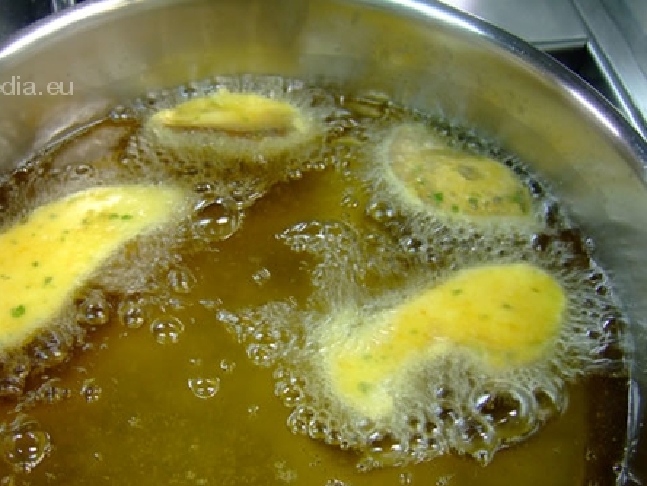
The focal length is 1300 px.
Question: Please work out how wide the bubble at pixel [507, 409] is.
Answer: 2.0 cm

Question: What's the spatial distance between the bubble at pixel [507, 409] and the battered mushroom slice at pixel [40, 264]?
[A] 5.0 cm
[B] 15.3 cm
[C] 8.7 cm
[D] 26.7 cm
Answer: B

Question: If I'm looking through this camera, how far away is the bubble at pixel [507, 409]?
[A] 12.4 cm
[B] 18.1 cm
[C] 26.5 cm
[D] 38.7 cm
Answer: D

